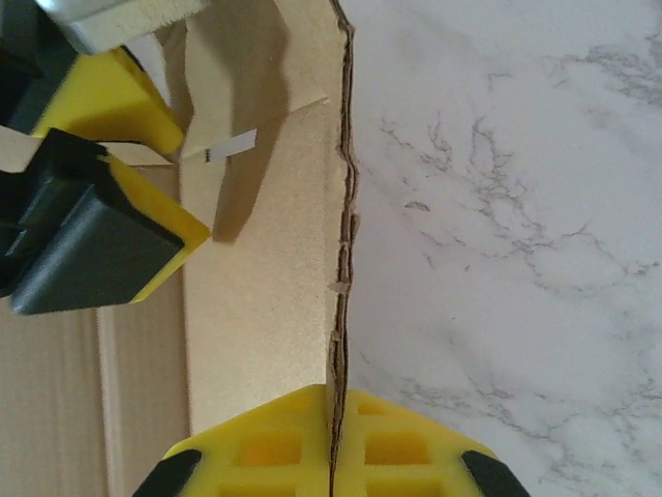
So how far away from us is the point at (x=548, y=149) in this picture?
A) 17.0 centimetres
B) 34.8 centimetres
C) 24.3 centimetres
C
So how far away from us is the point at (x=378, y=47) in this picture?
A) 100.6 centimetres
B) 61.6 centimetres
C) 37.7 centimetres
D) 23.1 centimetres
D
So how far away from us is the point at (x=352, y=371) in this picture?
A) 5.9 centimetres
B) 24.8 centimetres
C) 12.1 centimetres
B
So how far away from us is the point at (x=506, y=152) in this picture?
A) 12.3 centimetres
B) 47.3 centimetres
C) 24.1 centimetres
C
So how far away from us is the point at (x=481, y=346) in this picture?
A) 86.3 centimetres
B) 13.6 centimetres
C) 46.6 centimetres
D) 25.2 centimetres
D
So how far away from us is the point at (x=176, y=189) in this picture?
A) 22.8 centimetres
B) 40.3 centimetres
A
